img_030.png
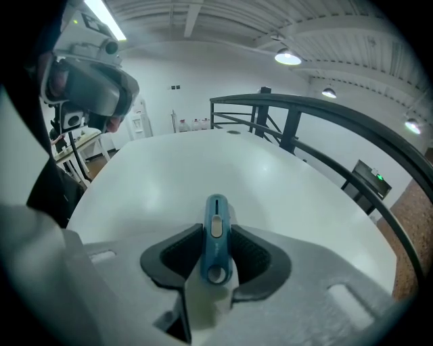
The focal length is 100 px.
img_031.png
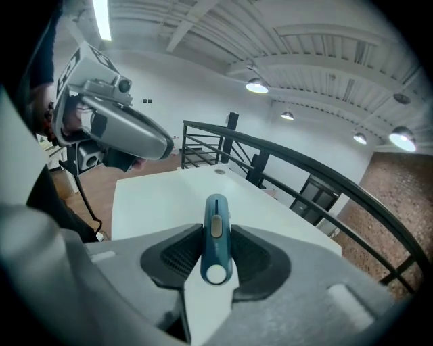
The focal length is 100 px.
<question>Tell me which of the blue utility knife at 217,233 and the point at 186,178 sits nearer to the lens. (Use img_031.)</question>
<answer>the blue utility knife at 217,233</answer>
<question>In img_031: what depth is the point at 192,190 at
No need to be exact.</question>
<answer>0.4 metres</answer>
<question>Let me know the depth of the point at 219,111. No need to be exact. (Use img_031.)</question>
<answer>3.2 metres</answer>
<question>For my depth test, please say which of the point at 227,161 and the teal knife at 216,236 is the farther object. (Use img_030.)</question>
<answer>the point at 227,161</answer>
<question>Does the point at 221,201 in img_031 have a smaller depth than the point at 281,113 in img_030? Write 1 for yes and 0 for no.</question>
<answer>1</answer>
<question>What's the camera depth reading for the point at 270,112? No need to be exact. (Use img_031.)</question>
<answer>4.5 metres</answer>
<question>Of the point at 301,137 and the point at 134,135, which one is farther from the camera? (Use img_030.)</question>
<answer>the point at 301,137</answer>
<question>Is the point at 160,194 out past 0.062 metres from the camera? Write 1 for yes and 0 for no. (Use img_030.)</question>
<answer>1</answer>
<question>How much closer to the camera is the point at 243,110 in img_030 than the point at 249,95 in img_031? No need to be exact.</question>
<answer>0.6 metres</answer>
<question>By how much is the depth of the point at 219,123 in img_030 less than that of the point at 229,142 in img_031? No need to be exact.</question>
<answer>0.7 metres</answer>
